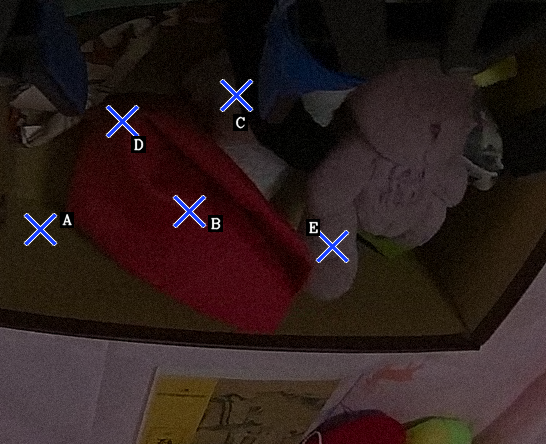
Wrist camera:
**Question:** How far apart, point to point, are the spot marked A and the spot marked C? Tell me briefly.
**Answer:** Straight line: 5.9 in.

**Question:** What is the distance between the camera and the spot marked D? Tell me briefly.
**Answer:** Looks like 10.3 in.

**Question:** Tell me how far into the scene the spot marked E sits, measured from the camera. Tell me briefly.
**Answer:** 12.5 in from the camera.

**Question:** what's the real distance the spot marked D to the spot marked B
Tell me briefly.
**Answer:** Roughly 2.1 in in a straight line.

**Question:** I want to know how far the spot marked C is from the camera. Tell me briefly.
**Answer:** 10.8 in or so.

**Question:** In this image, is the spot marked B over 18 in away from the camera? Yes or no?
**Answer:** no

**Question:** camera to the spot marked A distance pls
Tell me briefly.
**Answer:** Estimated at 12.9 in.

